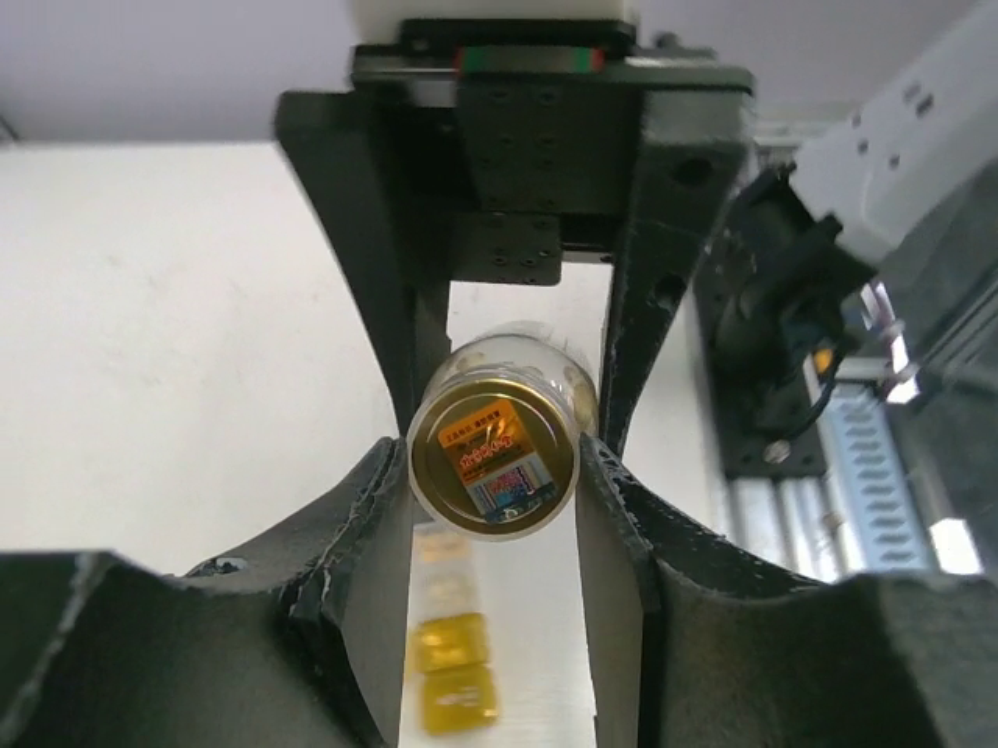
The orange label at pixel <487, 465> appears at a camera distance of 13.7 centimeters.
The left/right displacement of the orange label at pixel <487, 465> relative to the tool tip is 0.3 centimeters to the left.
